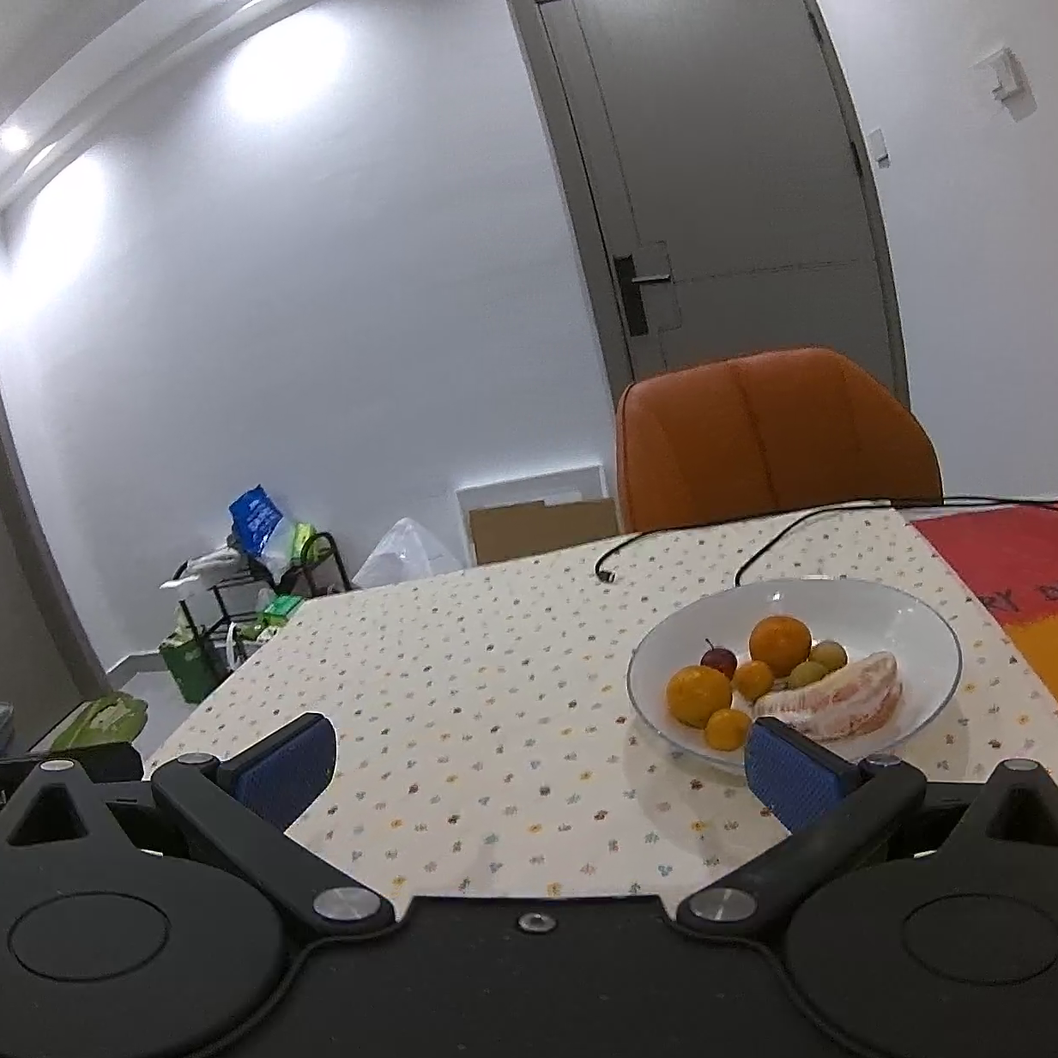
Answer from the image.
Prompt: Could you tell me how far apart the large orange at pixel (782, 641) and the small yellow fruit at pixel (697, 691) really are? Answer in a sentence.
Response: The small yellow fruit at pixel (697, 691) lies at a distance from the large orange at pixel (782, 641) of about 72 mm.

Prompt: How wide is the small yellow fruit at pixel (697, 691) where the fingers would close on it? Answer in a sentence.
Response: The breadth of the small yellow fruit at pixel (697, 691) is about 38 mm.

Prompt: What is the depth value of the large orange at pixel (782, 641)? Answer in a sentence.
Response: The camera sees the large orange at pixel (782, 641) at a depth of 387 mm.

